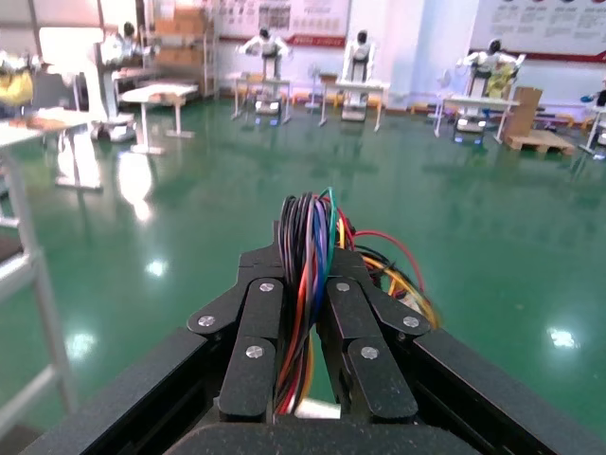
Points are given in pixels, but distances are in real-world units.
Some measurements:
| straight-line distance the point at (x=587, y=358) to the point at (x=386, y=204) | 1.743 metres |
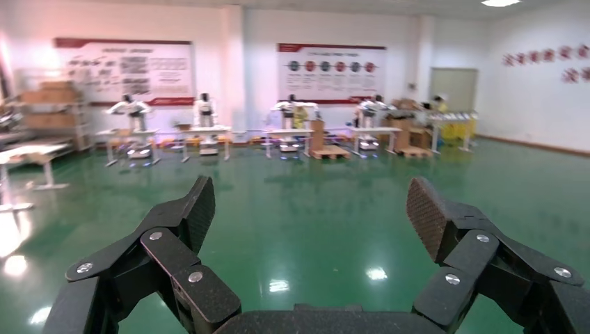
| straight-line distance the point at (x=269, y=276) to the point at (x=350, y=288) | 0.588 metres |
